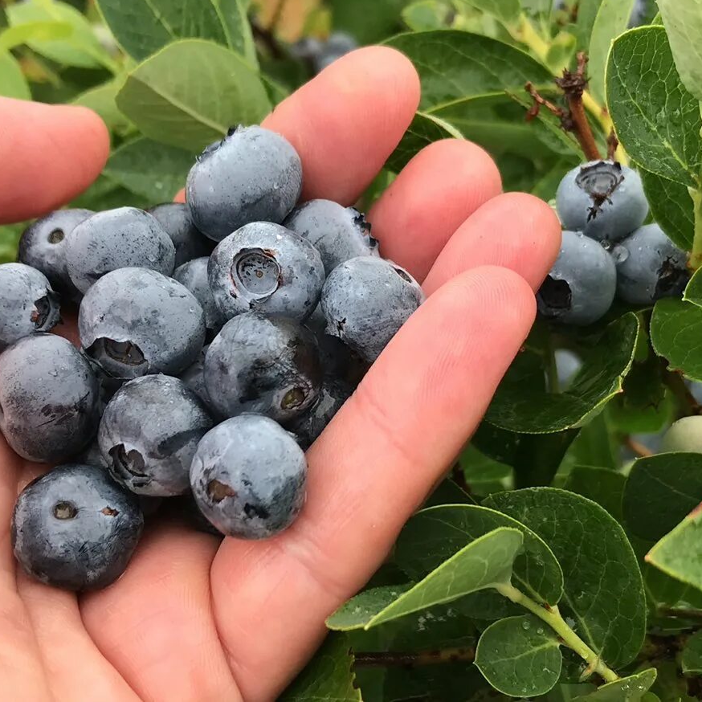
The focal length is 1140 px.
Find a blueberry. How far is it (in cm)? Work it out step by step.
Pixel: (75, 528)
Opposite edges: (13, 530), (141, 526)
Apparent size = sqrt((141 - 13)^2 + (530 - 526)^2) = 128 px
Actual size ≈ 1.7 cm
Distance = focal length * actual size / apparent size = 1140 * 1.7 / 128 = 15.1 cm
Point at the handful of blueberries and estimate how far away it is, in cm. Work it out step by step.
Pixel: (181, 355)
Opposite edges: (15, 513), (339, 205)
Apparent size = sqrt((339 - 15)^2 + (513 - 205)^2) = 447 px
Actual size ≈ 6.2 cm
Distance = focal length * actual size / apparent size = 1140 * 6.2 / 447 = 15.8 cm
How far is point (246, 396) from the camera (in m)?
0.152
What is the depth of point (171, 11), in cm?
20.7
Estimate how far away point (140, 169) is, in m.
0.218
